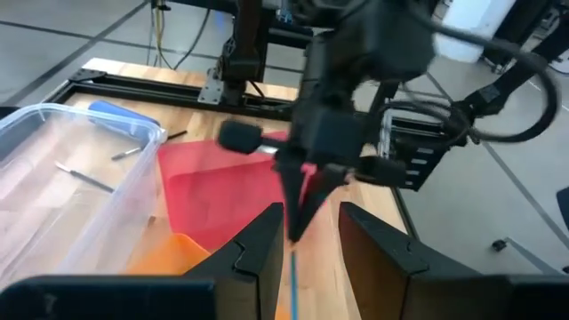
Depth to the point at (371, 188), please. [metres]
Approximately 0.60 meters.
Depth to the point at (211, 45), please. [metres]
Approximately 3.08 meters.
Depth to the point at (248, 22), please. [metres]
Approximately 0.55 meters.
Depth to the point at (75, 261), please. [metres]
Approximately 0.25 meters.
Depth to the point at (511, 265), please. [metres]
Approximately 1.62 meters.
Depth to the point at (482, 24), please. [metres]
Approximately 3.55 meters.
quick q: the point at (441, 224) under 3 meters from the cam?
Yep.
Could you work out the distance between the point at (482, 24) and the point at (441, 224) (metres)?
Approximately 3.14 meters.
